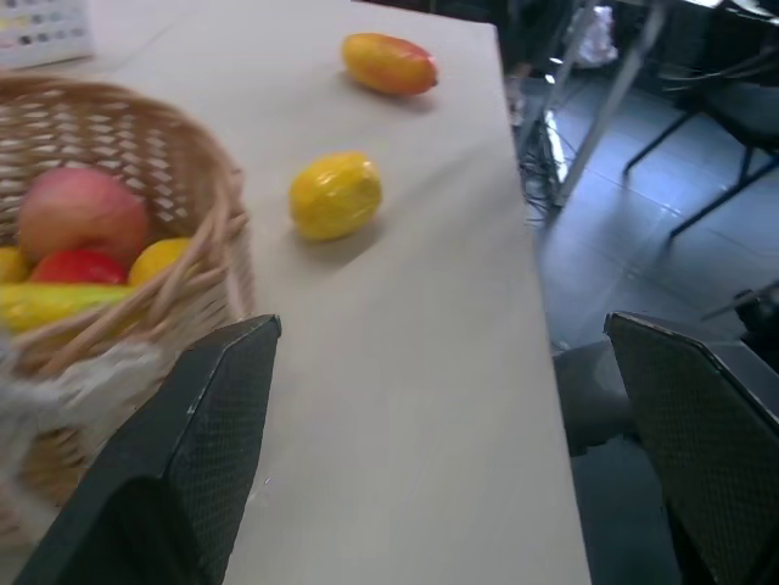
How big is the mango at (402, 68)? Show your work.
Real size ≈ 9.7 cm
Endpoints: (342, 54), (436, 76)
Apparent size = √((436 − 342)² + (76 − 54)²) = 97 px
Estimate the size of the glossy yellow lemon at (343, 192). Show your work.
Real size ≈ 6.3 cm
Endpoints: (291, 210), (379, 181)
Apparent size = √((379 − 291)² + (210 − 181)²) = 93 px
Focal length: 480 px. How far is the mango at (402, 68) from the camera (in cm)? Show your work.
Depth = focal length × real size / apparent size = 480 × 9.7 / 97 = 48.0 cm
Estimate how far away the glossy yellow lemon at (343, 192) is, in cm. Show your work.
Depth = focal length × real size / apparent size = 480 × 6.3 / 93 = 32.5 cm
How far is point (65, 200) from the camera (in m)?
0.225
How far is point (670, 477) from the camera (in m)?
0.080
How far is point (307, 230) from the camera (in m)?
0.325
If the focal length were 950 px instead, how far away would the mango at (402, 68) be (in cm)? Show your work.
Depth = focal length × real size / apparent size = 950 × 9.7 / 97 = 95.0 cm
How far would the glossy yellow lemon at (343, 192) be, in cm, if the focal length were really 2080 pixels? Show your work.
Depth = focal length × real size / apparent size = 2080 × 6.3 / 93 = 140.9 cm
